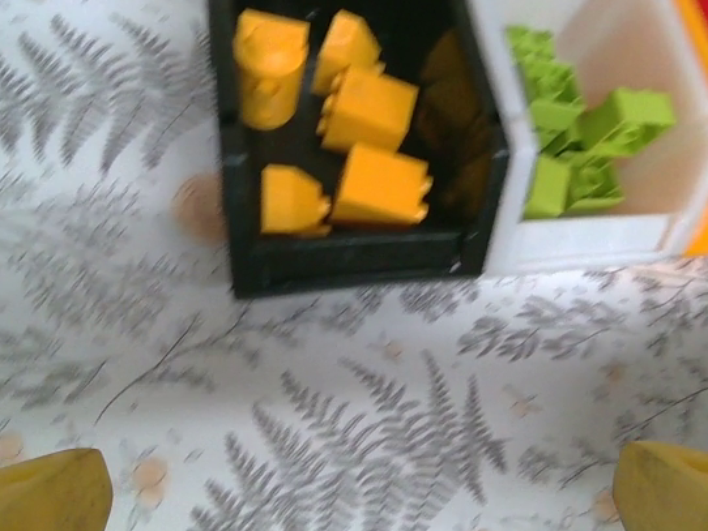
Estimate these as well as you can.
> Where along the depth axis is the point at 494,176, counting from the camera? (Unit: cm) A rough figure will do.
22 cm.
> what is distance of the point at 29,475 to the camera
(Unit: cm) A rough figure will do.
8 cm.
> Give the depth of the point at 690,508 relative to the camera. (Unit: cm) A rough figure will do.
7 cm.
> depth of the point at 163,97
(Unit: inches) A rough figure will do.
11 in.
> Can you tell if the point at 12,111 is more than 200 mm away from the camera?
Yes.
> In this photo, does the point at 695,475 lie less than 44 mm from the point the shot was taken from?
No.
